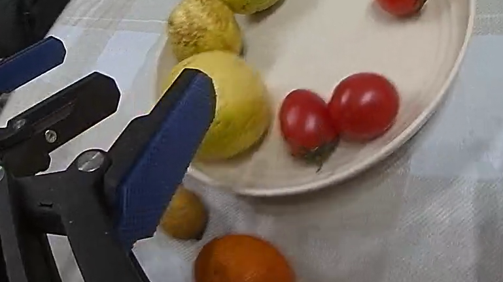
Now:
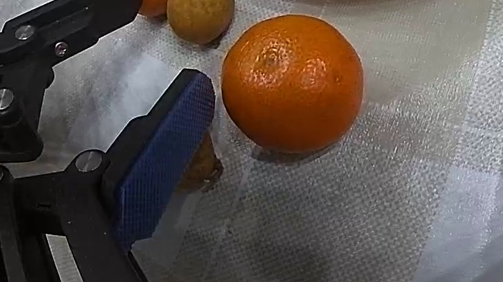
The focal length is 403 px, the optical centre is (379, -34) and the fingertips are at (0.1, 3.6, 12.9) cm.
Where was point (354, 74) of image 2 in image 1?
out of view
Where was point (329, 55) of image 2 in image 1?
[262, 269]
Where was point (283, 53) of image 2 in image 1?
[228, 268]
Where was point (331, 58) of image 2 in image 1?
[263, 271]
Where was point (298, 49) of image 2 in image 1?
[237, 266]
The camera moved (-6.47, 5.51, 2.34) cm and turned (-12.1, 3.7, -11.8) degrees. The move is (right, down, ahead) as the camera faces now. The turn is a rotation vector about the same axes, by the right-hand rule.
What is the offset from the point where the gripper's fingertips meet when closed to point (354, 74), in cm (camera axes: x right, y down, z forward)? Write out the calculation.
Match in image 1: out of view, so can't triangulate
Depth ~ 12.2 cm
Right of the camera = (x - centre x) * depth / focal length = (354 - 379) * 12.2 / 403 = -0.8 cm
Down from the camera = (y - centre y) * depth / focal length = (74 - (-34)) * 12.2 / 403 = 3.3 cm
Offset = (right, down, depth) - fingertips = (-0.8, 3.3, 12.2) - (0.1, 3.6, 12.9) = (-0.9, -0.3, -0.7) cm
Between the fingers? yes
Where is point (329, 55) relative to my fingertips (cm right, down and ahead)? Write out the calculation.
Match in image 1: (262, 269)
Lens distortion: too large to triangulate
Depth ~ 11.8 cm
Right of the camera = (x - centre x) * depth / focal length = (329 - 379) * 11.8 / 403 = -1.5 cm
Down from the camera = (y - centre y) * depth / focal length = (55 - (-34)) * 11.8 / 403 = 2.6 cm
Offset = (right, down, depth) - fingertips = (-1.5, 2.6, 11.8) - (0.1, 3.6, 12.9) = (-1.6, -1.0, -1.1) cm
Between the fingers? maybe
